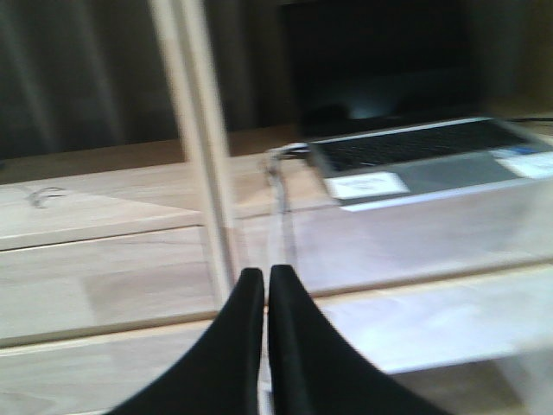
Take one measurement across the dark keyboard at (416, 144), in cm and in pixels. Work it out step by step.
True size ≈ 28.6 cm
Edge pixels: (326, 158), (508, 131)
Size in the image = √((508 - 326)² + (158 - 131)²) = 184 px
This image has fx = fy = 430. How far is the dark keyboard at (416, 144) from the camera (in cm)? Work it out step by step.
Depth = focal length × true size / size in the image = 430 × 28.6 / 184 = 66.8 cm
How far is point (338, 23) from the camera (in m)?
0.693
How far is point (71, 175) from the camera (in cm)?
71.1
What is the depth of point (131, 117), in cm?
85.8
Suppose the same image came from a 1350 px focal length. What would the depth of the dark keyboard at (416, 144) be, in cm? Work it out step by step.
Depth = focal length × true size / size in the image = 1350 × 28.6 / 184 = 209.8 cm
